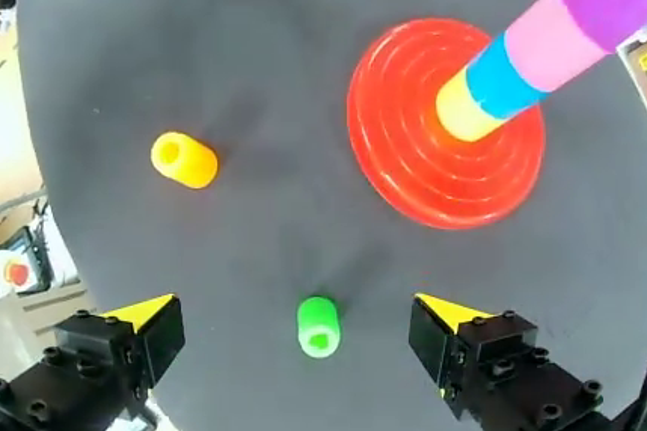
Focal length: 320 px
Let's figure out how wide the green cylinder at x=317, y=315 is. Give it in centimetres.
approximately 2.4 cm
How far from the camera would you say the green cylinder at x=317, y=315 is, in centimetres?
approximately 18.4 cm
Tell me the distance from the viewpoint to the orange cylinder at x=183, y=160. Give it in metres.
approximately 0.180 m
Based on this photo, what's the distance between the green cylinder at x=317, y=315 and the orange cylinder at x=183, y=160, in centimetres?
approximately 12.4 cm
